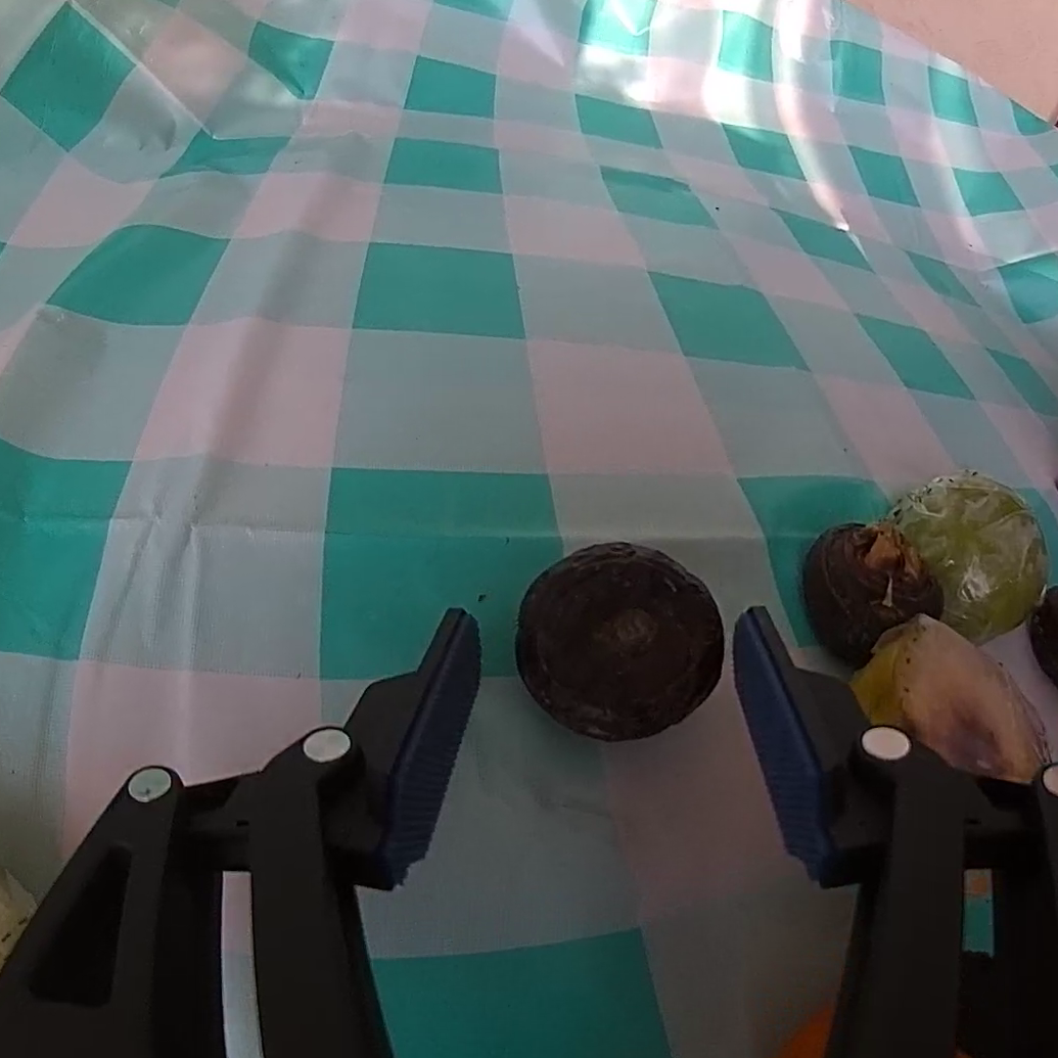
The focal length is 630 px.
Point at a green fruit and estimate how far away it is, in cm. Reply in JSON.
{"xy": [972, 529], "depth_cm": 16.1}
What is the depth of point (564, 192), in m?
0.289
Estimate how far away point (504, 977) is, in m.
0.084
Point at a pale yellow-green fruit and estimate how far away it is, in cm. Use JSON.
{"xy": [932, 685], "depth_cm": 11.2}
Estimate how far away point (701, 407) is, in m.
0.203
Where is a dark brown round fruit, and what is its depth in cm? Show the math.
Position in the image: (621, 639)
Endpoints: (516, 641), (723, 641)
Size in the image = 723 − 516 = 207 px
Actual size ≈ 3.9 cm
Distance from the camera = focal length × actual size ÷ size in the image = 630 × 3.9 ÷ 207 = 11.9 cm
